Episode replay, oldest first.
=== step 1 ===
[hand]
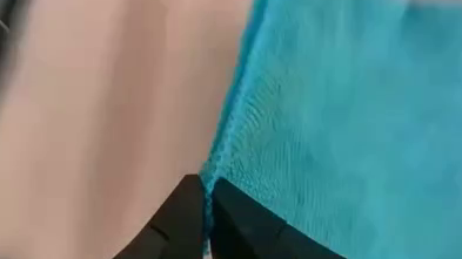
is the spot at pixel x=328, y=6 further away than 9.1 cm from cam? yep
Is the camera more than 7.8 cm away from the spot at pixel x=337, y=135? yep
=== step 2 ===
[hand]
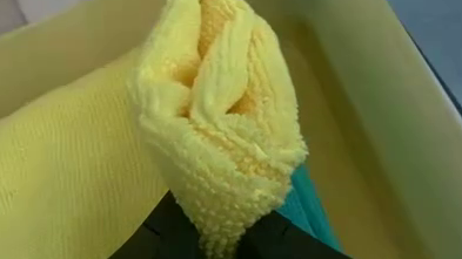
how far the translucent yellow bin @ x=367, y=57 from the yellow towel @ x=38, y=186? about 12.5 cm
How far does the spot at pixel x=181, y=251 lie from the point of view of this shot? about 6.3 cm
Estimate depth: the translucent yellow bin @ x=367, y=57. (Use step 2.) about 13.9 cm
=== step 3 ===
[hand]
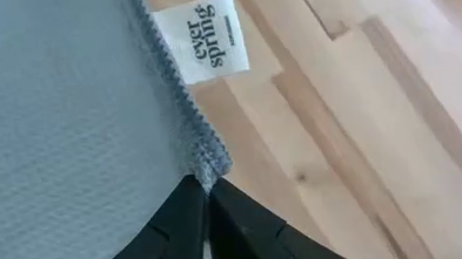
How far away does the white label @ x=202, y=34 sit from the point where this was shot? about 29.0 cm
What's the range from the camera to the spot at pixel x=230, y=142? about 28.2 cm
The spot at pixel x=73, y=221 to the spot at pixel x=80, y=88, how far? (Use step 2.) about 5.0 cm
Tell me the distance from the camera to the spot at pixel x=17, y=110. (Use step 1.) about 20.1 cm
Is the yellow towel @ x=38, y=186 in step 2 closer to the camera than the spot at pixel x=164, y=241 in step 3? nope
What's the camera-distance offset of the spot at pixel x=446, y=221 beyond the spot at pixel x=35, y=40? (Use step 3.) about 4.3 cm
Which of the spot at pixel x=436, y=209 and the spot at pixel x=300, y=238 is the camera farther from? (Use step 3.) the spot at pixel x=436, y=209
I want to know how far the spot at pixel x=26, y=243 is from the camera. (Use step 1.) about 17.8 cm
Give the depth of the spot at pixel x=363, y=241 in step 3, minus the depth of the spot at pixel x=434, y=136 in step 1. 10.5 cm
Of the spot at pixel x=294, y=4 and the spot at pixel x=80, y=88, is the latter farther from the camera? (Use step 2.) nope
